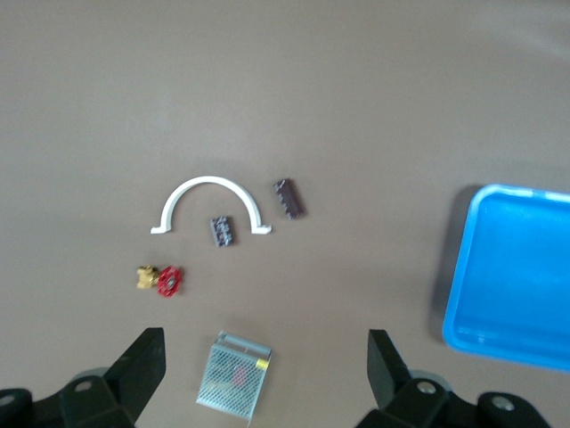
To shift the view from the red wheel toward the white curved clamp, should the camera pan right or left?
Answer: right
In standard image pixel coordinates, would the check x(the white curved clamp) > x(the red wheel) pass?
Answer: yes
